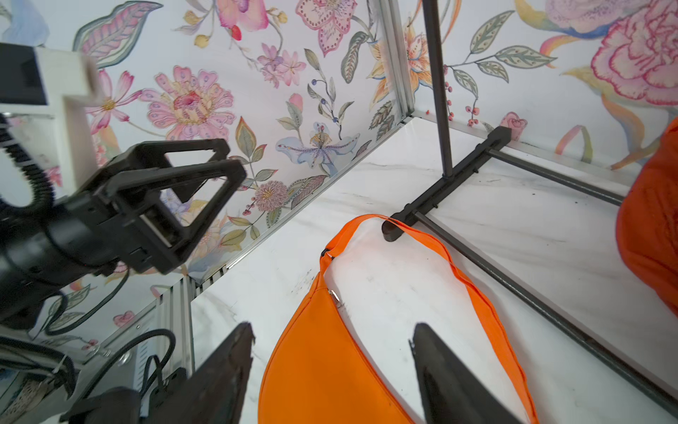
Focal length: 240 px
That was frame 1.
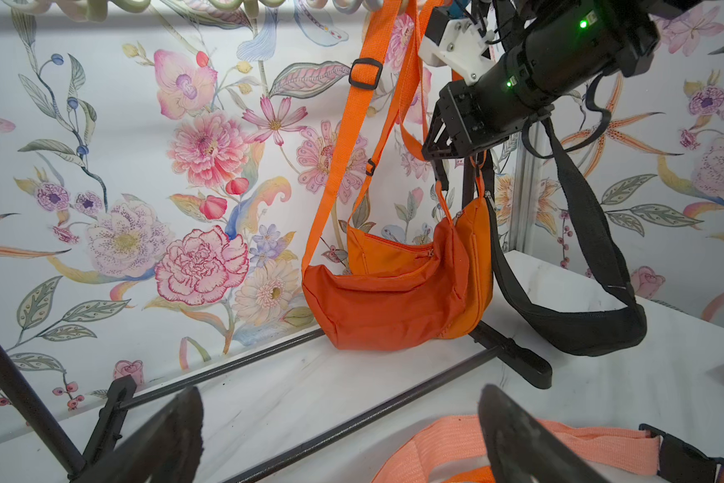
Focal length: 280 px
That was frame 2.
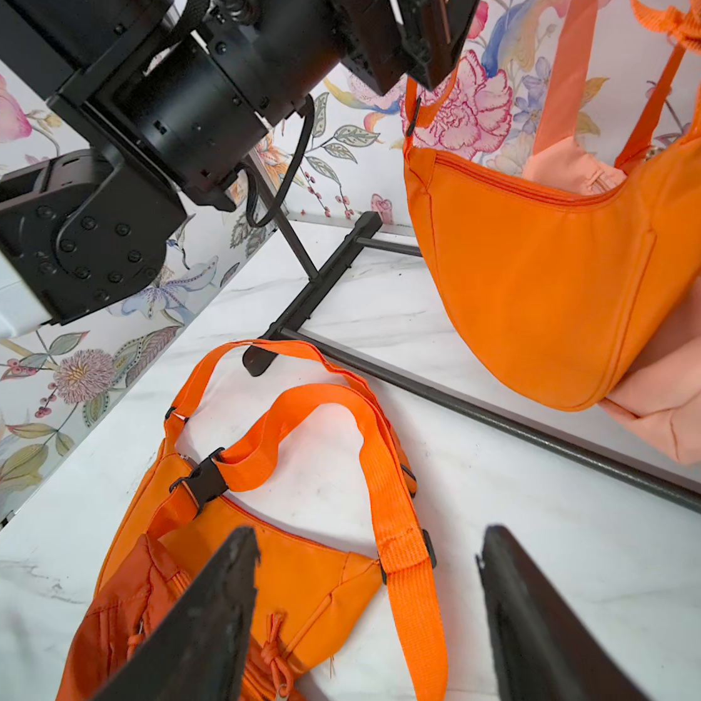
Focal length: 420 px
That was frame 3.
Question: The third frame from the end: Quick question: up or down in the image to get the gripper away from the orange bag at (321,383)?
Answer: Up.

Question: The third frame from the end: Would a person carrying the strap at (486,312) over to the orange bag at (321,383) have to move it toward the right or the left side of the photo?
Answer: Left.

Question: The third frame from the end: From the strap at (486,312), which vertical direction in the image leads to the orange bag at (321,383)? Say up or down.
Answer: Down.

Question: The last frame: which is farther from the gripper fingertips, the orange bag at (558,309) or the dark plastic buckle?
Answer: The dark plastic buckle.

